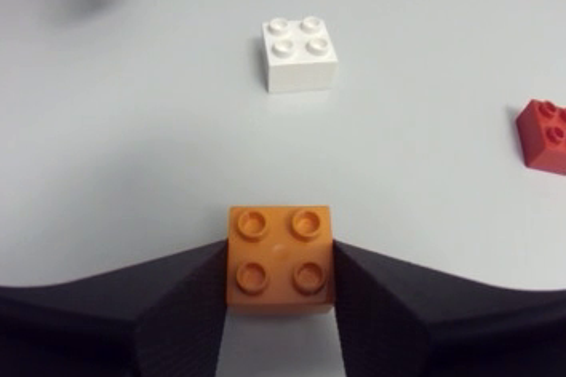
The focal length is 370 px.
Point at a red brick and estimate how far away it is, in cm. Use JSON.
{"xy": [552, 136], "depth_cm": 14.2}
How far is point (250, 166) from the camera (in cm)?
15.0
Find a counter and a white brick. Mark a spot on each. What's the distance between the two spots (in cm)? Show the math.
Counter: pixel (111, 142), depth ≈ 15.3 cm
White brick: pixel (301, 51), depth ≈ 16.0 cm
Offset in the image plane ≈ 9.6 cm
Depth offset = 16.0 − 15.3 = 0.7 cm
Total distance = √(offset in the image plane² + depth offset²) = √(9.6² + 0.7²) = 9.6 cm
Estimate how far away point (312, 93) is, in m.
0.173
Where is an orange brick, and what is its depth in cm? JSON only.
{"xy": [280, 253], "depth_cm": 10.3}
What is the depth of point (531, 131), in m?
0.155
